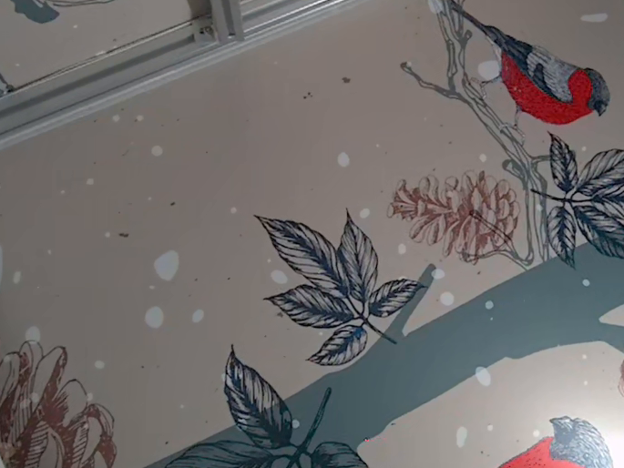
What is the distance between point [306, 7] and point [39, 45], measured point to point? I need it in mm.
~312 mm
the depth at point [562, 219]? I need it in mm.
~781 mm
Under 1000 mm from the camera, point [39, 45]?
yes
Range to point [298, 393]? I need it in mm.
~754 mm
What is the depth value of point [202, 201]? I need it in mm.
~788 mm
